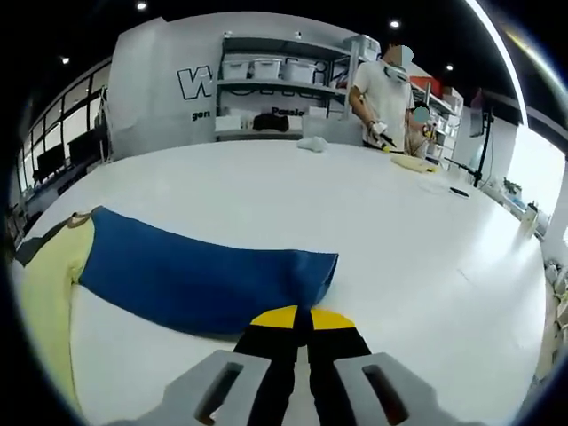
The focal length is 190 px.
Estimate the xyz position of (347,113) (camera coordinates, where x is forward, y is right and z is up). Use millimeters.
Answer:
(1857, 613, 1279)

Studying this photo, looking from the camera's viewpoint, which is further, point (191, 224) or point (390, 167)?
point (390, 167)

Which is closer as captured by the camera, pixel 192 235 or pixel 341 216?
pixel 192 235

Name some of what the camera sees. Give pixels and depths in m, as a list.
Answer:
- white cloth [312, 143]: 0.702 m
- blue sleeve [204, 275]: 0.161 m
- person [382, 89]: 0.860 m

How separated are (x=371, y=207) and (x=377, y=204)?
0.083ft

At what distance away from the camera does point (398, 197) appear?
399 millimetres

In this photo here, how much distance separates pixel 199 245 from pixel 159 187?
0.264 metres

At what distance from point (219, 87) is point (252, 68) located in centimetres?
46.3

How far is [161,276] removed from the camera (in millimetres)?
153

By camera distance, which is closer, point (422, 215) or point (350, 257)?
point (350, 257)

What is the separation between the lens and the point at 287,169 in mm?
480

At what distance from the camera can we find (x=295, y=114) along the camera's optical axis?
90.03 inches

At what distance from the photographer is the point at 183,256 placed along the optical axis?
0.180m

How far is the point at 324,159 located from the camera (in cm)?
61.2

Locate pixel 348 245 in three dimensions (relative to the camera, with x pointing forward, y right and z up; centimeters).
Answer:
(23.4, 6.9, -2.9)

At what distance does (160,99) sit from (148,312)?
271.0 cm

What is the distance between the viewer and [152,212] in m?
0.257

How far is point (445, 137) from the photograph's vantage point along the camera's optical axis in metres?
2.641
